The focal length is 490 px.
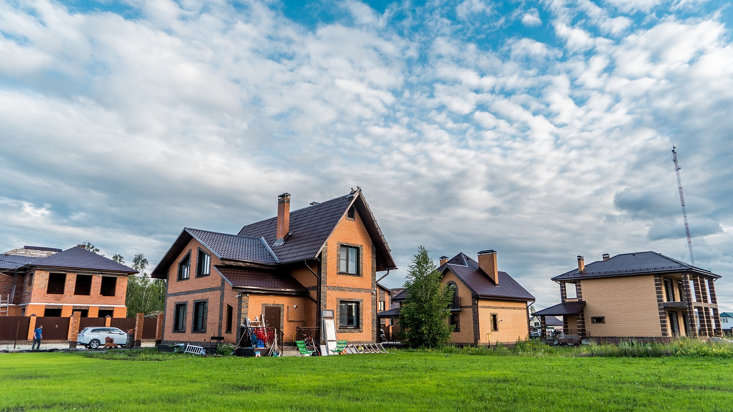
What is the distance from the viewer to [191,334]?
23.2m

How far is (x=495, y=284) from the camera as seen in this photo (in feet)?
112

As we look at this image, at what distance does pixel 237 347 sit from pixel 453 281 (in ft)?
56.5

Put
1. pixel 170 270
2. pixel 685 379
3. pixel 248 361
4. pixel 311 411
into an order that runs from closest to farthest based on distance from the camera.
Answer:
pixel 311 411 < pixel 685 379 < pixel 248 361 < pixel 170 270

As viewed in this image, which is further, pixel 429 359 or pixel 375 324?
pixel 375 324

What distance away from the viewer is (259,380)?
34.2ft

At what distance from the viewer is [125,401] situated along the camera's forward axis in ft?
26.3

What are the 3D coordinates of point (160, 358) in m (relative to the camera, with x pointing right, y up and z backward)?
(-7.48, -5.54, -17.64)

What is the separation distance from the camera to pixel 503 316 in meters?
33.0

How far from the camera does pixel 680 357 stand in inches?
700

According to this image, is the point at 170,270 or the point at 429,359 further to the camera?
the point at 170,270

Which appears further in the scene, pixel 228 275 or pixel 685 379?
pixel 228 275

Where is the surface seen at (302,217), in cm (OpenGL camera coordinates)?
(-338, -62, -2572)

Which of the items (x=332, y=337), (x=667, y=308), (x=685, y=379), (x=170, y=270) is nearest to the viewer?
(x=685, y=379)

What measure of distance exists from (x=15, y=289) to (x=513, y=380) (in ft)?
135

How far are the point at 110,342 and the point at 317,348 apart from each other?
13.1m

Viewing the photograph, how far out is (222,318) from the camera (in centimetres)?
2100

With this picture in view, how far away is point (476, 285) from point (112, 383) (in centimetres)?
2526

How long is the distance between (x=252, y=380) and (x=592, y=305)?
3167 cm

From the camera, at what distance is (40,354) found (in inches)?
854

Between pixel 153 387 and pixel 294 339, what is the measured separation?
1271 cm

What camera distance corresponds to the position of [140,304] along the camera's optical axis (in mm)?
54844

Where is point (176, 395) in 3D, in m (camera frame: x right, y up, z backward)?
(-3.34, -3.32, -8.54)
